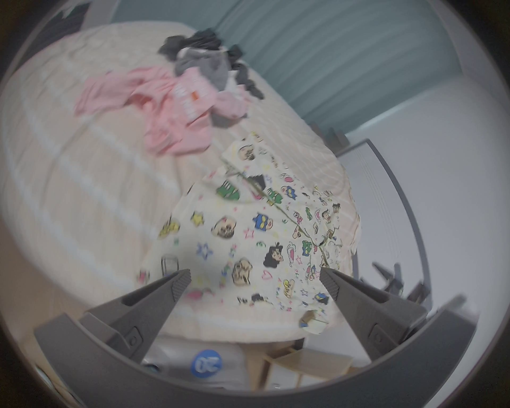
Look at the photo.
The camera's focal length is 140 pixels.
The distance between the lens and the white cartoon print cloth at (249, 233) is 26.1 cm.
